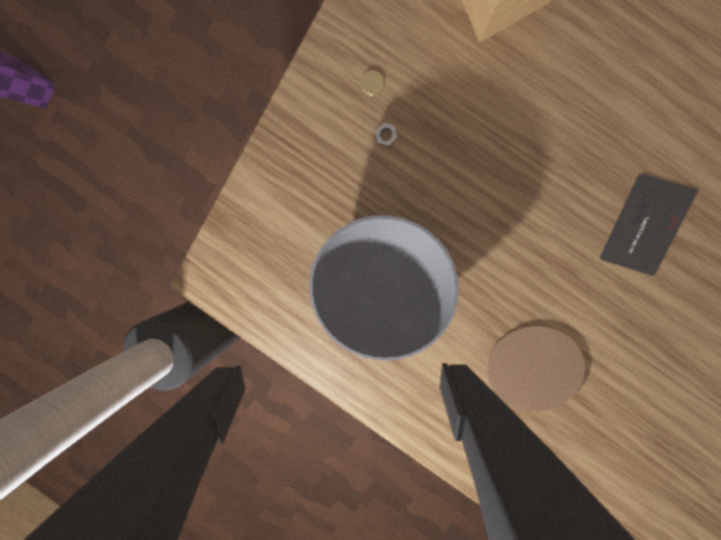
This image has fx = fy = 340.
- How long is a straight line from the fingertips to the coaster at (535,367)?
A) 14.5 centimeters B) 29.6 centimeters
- B
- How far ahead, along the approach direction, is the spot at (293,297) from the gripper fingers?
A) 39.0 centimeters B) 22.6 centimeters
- B
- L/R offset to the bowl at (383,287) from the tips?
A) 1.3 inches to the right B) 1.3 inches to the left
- A
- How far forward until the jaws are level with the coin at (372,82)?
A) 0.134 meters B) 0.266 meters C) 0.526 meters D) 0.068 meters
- B
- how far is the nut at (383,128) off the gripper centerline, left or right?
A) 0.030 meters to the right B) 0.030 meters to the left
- A
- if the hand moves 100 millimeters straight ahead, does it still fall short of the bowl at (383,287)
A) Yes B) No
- A
